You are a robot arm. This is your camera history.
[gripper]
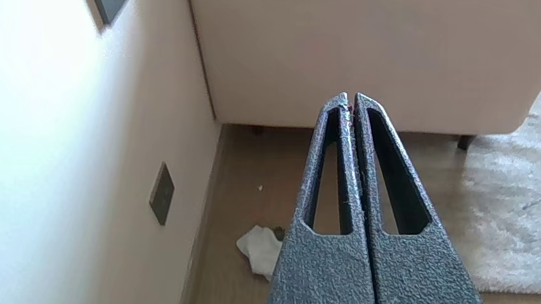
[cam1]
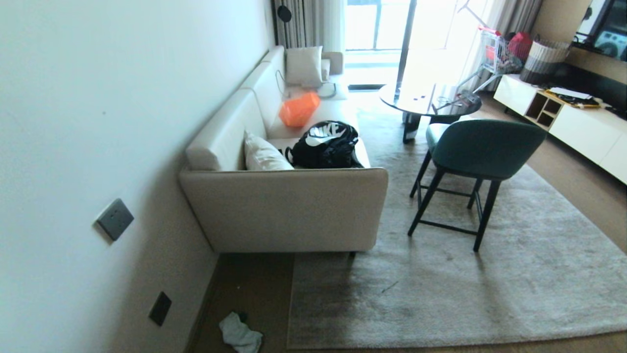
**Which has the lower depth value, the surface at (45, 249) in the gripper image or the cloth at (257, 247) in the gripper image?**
The surface at (45, 249) in the gripper image

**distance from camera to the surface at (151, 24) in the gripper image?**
About 676 mm

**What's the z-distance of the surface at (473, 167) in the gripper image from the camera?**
About 1200 mm

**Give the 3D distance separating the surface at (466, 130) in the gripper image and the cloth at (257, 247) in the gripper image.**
About 641 mm

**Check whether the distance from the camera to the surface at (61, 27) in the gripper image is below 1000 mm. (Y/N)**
Y

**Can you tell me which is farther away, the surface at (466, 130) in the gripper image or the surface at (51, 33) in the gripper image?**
The surface at (466, 130) in the gripper image

